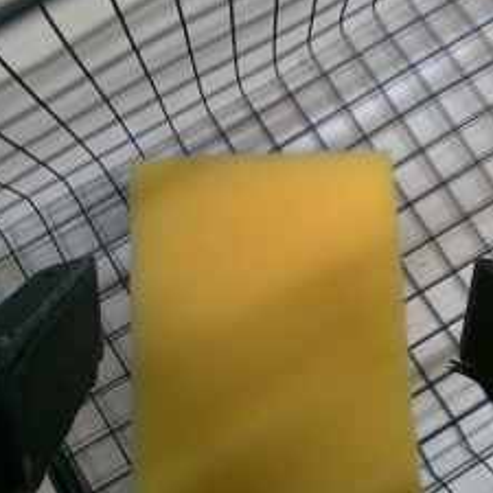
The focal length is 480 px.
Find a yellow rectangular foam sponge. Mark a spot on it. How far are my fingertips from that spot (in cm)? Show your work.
Where the fingertips would meet: pixel (281, 283), depth ≈ 11.4 cm
Yellow rectangular foam sponge: pixel (270, 375), depth ≈ 11.6 cm
Forward = object depth - fingertip depth = 11.6 - 11.4 = 0.2 cm
Right of the fingertips ≈ -0.2 cm
Down from the fingertips ≈ 2.3 cm
Distance = sqrt(forward^2 + right^2 + down^2) = sqrt(0.2^2 + (-0.2)^2 + 2.3^2) = 2.3 cm
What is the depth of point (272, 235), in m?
0.121
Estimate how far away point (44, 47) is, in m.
0.165
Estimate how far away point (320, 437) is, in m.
0.114
